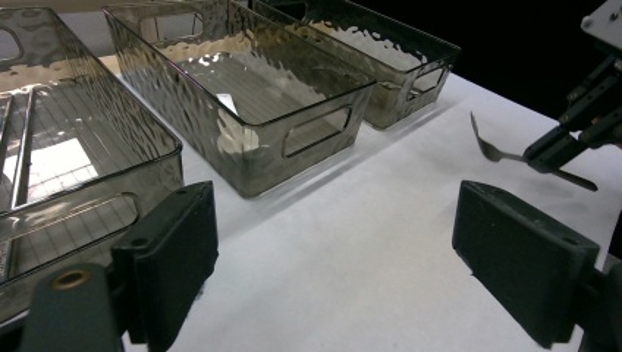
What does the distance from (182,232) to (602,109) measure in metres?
0.356

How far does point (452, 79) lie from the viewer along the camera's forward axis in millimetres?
530

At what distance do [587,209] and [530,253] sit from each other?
0.368m

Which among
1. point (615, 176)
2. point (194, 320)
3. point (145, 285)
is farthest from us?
point (615, 176)

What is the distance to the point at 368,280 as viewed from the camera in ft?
0.768

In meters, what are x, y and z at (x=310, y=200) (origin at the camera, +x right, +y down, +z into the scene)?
(-0.001, 0.021, 0.283)

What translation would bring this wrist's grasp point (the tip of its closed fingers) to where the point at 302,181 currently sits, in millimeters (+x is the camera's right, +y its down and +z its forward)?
(-17, -3, 185)

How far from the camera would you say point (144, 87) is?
337mm

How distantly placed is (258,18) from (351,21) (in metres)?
0.193

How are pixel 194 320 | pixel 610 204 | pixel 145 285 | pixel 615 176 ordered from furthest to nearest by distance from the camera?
pixel 615 176
pixel 610 204
pixel 194 320
pixel 145 285

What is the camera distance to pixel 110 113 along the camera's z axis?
0.952ft

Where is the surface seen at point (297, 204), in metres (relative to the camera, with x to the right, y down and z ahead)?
(-0.012, 0.025, 0.276)

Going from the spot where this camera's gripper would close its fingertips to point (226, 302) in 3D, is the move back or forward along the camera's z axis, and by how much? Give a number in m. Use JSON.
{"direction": "forward", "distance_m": 0.092}

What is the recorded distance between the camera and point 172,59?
1.371 ft

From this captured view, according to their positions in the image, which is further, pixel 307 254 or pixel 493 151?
pixel 493 151

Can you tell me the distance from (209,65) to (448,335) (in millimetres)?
409

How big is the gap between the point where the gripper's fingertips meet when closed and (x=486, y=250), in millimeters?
49

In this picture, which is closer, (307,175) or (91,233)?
(91,233)

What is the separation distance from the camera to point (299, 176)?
0.991 ft

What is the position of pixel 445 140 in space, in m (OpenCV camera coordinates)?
(0.166, -0.045, 0.392)

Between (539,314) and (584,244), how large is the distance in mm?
18

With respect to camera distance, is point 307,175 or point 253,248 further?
point 307,175

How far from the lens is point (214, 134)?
0.851 ft

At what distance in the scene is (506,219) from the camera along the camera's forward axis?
0.074 meters

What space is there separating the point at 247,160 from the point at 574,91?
0.299 m

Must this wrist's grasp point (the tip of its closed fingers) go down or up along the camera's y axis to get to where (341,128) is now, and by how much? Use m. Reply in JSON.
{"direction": "up", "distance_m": 0.055}

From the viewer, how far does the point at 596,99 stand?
272 millimetres
